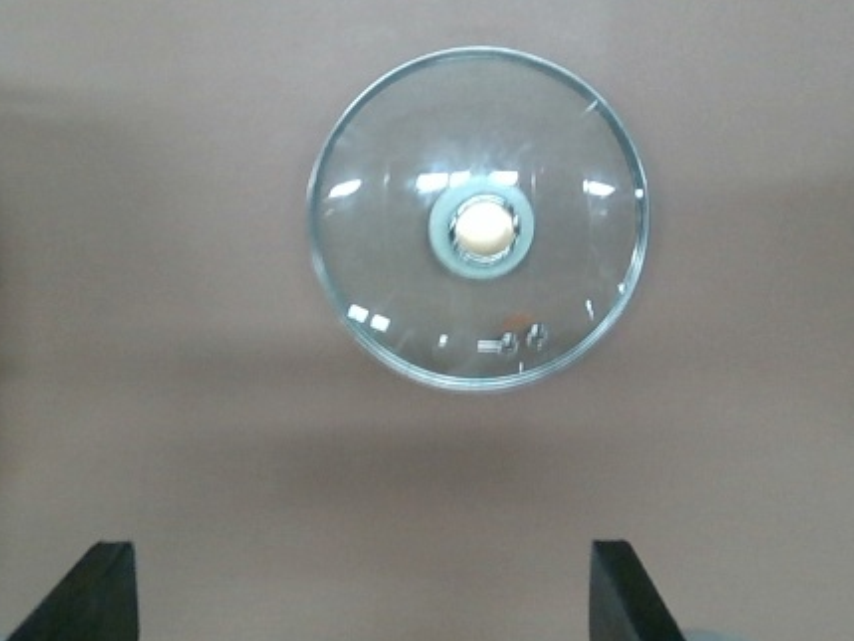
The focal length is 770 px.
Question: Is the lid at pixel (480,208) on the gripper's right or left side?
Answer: right

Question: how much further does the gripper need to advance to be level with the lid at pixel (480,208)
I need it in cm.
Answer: 35.5cm

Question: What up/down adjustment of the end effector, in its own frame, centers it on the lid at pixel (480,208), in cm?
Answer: 7.1cm up

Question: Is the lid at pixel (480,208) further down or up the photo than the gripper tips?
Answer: up

